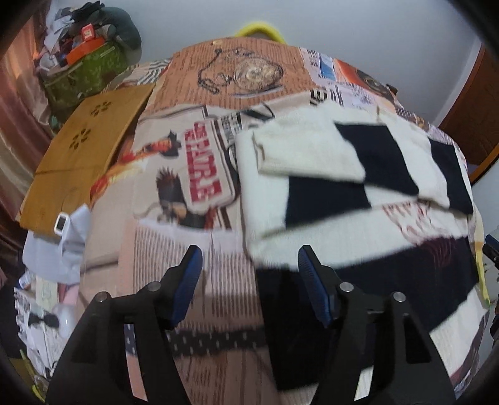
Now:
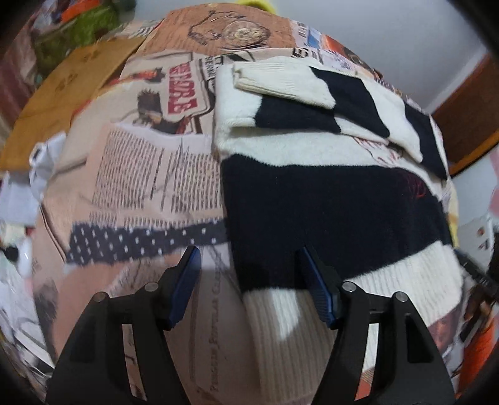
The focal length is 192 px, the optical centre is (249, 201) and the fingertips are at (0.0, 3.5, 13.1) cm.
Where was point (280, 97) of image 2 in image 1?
[308, 178]
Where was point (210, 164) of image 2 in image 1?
[244, 266]
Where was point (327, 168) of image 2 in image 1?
[359, 265]
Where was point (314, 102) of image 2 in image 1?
[344, 178]
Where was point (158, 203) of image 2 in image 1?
[199, 308]
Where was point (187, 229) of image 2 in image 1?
[229, 333]
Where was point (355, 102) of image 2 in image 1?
[384, 164]
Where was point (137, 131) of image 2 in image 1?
[164, 231]
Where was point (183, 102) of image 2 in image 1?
[206, 185]
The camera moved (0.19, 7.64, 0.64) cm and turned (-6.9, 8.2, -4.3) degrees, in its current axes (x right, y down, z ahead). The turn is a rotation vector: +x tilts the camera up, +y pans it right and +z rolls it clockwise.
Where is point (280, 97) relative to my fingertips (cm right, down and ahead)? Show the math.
In image 1: (308, 178)
Lens distortion: too large to triangulate
Depth by eye ≈ 20.8 cm
Right of the camera ≈ 3.8 cm
Down from the camera ≈ -12.6 cm
From the fingertips = (right, down, depth) - fingertips = (3.8, -12.6, 20.8) - (0.0, 3.5, 13.1) = (3.8, -16.1, 7.7) cm
Is that point where the fingertips would close? no
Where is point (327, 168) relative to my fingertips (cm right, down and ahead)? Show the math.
In image 1: (359, 265)
Lens distortion: too large to triangulate
Depth by eye ≈ 15.9 cm
Right of the camera ≈ 6.9 cm
Down from the camera ≈ -3.0 cm
From the fingertips = (right, down, depth) - fingertips = (6.9, -3.0, 15.9) - (0.0, 3.5, 13.1) = (6.9, -6.5, 2.8) cm
Is that point where the fingertips would close? no
